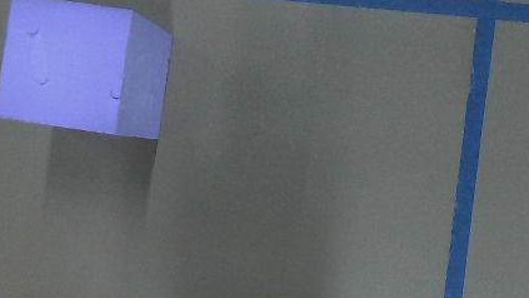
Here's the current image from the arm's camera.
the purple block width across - 6 centimetres
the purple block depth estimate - 27 centimetres
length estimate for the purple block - 8 centimetres
